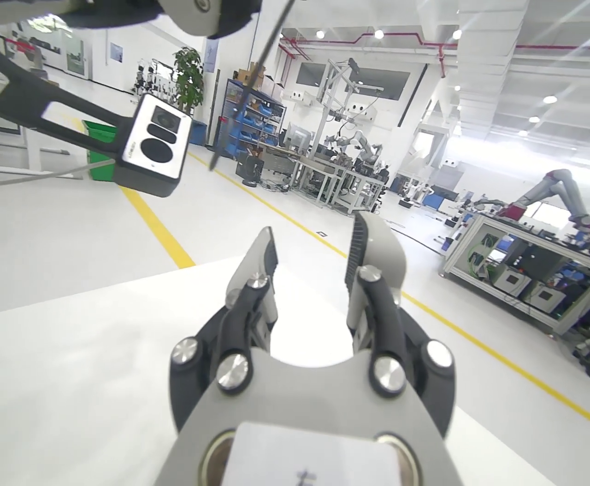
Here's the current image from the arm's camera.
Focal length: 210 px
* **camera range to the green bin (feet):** 5.6
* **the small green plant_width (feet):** 1.8
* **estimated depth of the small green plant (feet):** 13.5
